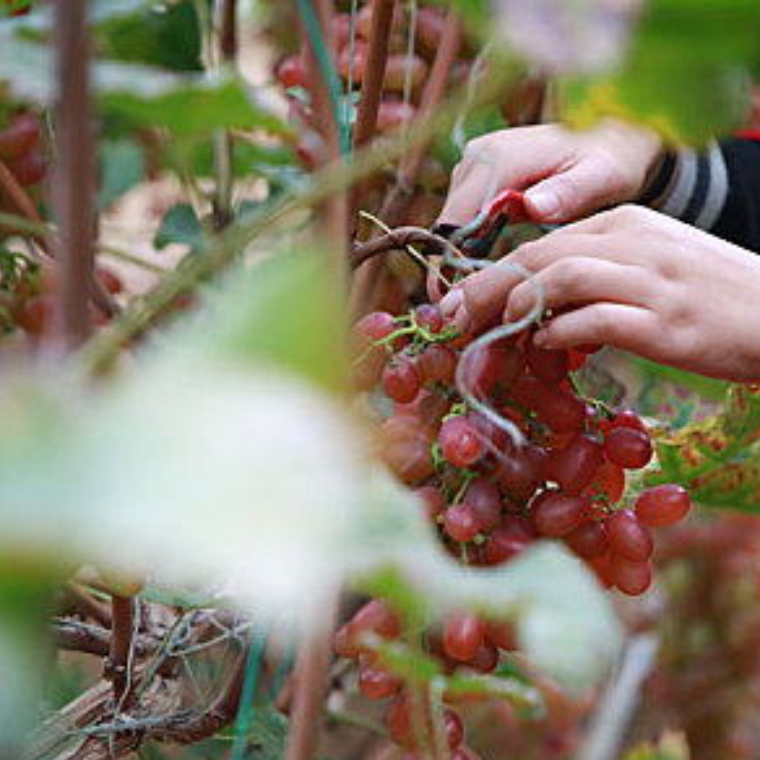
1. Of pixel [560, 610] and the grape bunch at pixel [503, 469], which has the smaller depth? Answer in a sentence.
The nearer one is pixel [560, 610].
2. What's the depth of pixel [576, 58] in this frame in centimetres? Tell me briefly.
46.3 cm or so.
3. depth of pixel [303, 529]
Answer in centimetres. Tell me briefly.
Looks like 43.3 cm.
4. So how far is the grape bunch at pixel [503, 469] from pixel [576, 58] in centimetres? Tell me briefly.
Somewhere around 23.3 cm.
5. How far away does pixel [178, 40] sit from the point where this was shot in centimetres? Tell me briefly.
Looks like 83.6 cm.
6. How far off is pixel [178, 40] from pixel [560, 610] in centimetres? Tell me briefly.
About 43.2 cm apart.
